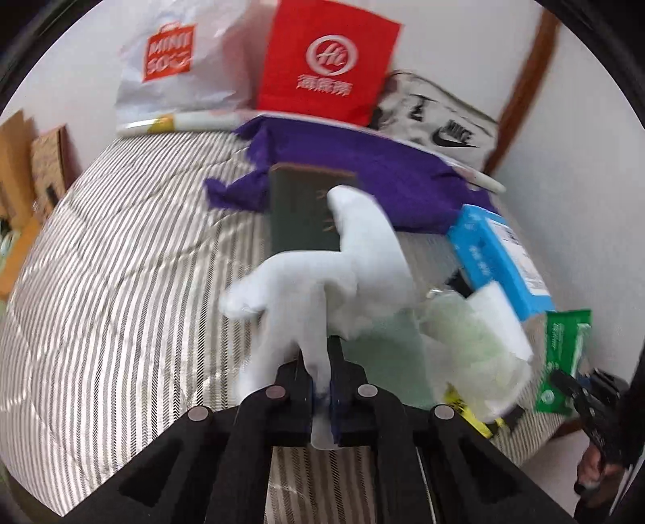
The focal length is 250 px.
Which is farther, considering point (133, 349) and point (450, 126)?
point (450, 126)

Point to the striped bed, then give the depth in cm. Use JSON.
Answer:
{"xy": [120, 282], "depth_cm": 15.4}

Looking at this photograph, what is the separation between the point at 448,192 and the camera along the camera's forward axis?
0.362 m

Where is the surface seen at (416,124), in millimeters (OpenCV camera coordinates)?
(205, -325, 414)

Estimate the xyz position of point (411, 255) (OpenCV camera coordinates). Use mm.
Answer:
(102, -27, 257)

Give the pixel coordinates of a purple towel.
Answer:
(363,177)

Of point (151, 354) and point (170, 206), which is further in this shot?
point (170, 206)

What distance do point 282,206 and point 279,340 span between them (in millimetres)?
92

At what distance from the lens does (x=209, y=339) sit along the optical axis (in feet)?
0.502

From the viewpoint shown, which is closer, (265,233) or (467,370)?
(467,370)

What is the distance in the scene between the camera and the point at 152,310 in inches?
5.96

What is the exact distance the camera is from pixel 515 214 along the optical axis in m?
0.578

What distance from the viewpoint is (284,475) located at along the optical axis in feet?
0.371

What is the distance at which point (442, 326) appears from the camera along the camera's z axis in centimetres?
15.8

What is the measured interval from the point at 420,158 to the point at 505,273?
294mm

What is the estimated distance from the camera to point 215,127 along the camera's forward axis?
318 millimetres

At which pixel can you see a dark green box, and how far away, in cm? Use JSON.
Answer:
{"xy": [302, 213], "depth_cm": 15.2}

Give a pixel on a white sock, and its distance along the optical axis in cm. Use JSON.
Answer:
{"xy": [322, 278], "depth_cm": 10.7}

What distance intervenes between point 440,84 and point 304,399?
0.616 meters

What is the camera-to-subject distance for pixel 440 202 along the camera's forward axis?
34.7cm

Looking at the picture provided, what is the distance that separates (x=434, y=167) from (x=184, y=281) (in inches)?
17.48
